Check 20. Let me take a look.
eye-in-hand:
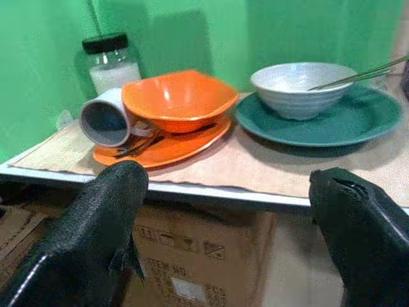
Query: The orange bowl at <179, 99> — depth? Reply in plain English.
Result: Along the camera's viewing axis, the orange bowl at <179, 99> is 482 mm out.
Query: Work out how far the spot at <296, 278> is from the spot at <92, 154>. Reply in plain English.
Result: Going straight from the spot at <296, 278> to the spot at <92, 154> covers 755 mm.
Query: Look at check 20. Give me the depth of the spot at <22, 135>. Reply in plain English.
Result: The range from the camera to the spot at <22, 135> is 468 mm.
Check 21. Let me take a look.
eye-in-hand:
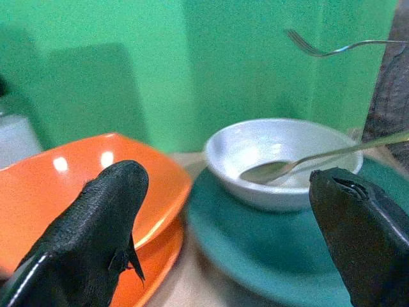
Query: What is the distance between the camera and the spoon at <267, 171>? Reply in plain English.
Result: Along the camera's viewing axis, the spoon at <267, 171> is 308 mm out.
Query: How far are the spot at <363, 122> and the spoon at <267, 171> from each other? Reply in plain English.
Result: Between the spot at <363, 122> and the spoon at <267, 171>, the distance is 184 mm.
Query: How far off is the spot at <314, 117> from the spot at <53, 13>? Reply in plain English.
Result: The spot at <53, 13> and the spot at <314, 117> are 375 mm apart.
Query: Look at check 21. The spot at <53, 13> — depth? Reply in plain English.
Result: Looking through the camera, the spot at <53, 13> is about 328 mm away.
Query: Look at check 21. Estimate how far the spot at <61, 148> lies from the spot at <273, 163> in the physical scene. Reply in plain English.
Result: The real-world distance between the spot at <273, 163> and the spot at <61, 148> is approximately 252 mm.
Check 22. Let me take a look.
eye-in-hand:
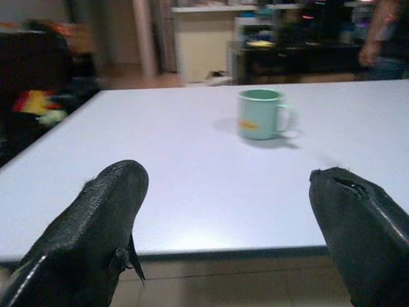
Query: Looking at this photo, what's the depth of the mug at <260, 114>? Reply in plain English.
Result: Looking through the camera, the mug at <260, 114> is about 470 mm away.
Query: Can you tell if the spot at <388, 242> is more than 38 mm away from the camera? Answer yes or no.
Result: Yes
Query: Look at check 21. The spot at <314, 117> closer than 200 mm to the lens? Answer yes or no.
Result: No
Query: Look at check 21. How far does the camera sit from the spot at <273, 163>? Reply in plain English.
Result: The spot at <273, 163> lies at roughly 316 mm from the camera.
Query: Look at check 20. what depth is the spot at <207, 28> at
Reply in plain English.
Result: Seen from the camera, the spot at <207, 28> lies at a depth of 507 mm.
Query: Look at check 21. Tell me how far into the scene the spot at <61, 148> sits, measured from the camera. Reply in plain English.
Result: The distance between the lens and the spot at <61, 148> is 303 mm.
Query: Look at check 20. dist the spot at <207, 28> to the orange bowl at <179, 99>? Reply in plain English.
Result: The 3D distance between the spot at <207, 28> and the orange bowl at <179, 99> comes to 154 mm.
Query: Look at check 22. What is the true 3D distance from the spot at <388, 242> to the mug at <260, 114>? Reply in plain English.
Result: The actual distance between the spot at <388, 242> and the mug at <260, 114> is close to 423 mm.
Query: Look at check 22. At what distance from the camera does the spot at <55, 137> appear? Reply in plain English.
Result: The spot at <55, 137> lies at roughly 542 mm from the camera.
